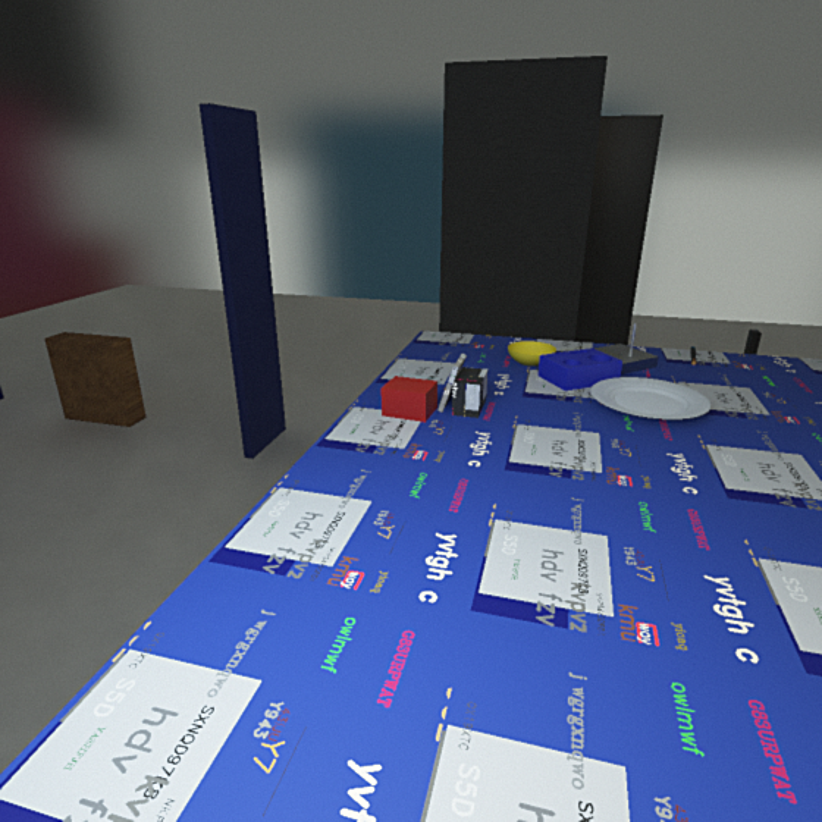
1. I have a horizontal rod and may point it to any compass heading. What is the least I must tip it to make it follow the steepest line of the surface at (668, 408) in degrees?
6 degrees
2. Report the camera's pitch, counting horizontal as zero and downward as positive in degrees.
23 degrees
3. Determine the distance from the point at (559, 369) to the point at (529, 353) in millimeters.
167 mm
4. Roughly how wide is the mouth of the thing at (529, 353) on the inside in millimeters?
87 mm
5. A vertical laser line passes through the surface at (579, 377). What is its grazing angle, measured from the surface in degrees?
0 degrees
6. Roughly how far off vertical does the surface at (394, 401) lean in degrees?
0 degrees
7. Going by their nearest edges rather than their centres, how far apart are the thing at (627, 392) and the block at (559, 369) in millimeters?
10 mm
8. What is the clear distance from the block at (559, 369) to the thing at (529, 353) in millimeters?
26 mm
